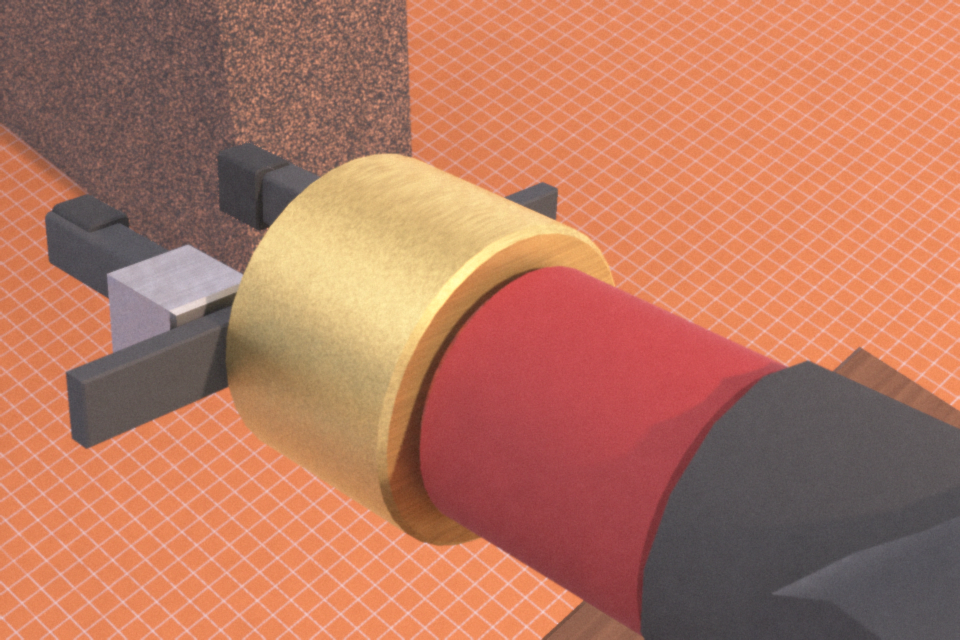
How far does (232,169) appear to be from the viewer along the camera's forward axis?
0.41 meters

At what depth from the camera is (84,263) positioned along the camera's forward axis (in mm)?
374

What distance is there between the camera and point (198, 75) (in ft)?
4.87

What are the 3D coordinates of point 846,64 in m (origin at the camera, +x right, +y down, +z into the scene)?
(0.431, -0.300, 1.979)

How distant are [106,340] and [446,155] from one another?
0.43m

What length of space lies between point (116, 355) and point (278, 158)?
0.321 ft

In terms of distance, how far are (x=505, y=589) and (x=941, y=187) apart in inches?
27.79

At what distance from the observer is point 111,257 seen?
0.36m

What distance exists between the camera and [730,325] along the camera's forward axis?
5.597 ft

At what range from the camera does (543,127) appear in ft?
6.25

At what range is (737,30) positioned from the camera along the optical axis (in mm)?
2021

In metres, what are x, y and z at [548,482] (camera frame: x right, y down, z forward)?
(0.012, 0.028, 0.293)

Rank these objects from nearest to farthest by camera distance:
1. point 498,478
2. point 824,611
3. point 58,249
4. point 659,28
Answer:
1. point 824,611
2. point 498,478
3. point 58,249
4. point 659,28

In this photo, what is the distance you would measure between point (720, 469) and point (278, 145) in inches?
51.62

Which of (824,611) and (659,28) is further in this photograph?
(659,28)

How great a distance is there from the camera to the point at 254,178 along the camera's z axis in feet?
1.32

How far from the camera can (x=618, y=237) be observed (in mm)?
1789

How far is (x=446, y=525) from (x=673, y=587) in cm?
7.2

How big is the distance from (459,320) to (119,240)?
9.5 cm

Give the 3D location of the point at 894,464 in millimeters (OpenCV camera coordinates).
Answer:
(65, 23, 263)

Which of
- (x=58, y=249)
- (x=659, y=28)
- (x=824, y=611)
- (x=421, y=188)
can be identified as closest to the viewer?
(x=824, y=611)

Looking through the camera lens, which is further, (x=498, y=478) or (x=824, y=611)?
(x=498, y=478)

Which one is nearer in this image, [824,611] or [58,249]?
[824,611]
